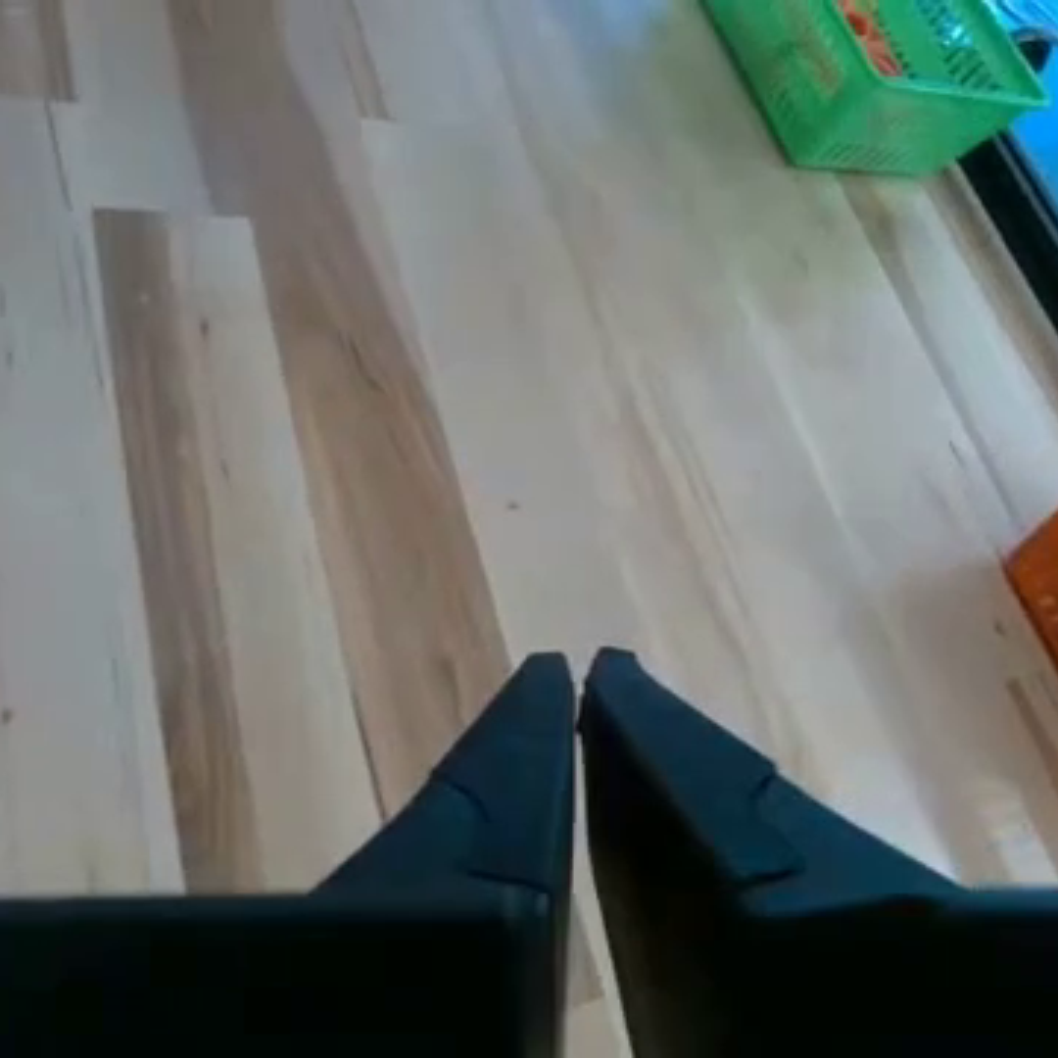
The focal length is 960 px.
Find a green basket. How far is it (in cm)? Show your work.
Pixel: (853, 119)
Edges: (753, 88), (1041, 88)
Span in the image = 1041 − 753 = 288 px
Real span ≈ 12.4 cm
Depth = focal length × real span / span in the image = 960 × 12.4 / 288 = 41.3 cm
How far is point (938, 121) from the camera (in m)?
0.400
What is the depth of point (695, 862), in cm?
6.4
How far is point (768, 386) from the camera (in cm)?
34.0
